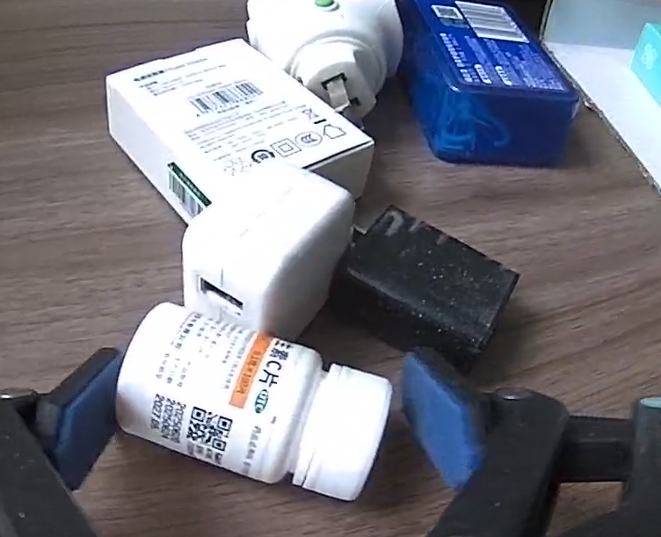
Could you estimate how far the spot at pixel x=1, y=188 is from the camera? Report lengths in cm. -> I'd say 20.3 cm.
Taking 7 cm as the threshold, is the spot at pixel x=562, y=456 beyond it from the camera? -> Yes
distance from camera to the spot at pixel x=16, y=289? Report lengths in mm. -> I'd estimate 177 mm.
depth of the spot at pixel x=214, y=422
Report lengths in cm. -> It's 13.4 cm away.
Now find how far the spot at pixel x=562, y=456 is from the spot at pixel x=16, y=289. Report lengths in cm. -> They're about 15.4 cm apart.
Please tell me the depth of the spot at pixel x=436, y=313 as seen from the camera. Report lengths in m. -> It's about 0.174 m away.
